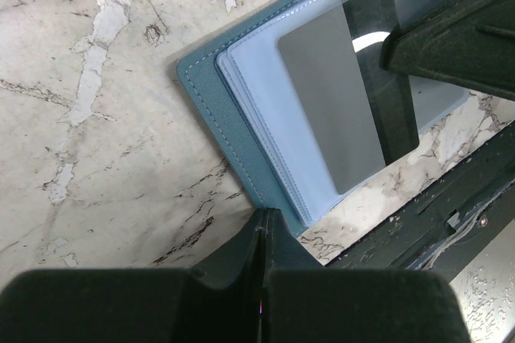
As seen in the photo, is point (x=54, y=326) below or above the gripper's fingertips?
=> below
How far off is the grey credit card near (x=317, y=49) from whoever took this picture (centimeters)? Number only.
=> 13.0
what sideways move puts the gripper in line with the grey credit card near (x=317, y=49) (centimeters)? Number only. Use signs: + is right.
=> 2.3
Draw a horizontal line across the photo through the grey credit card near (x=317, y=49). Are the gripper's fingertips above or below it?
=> below
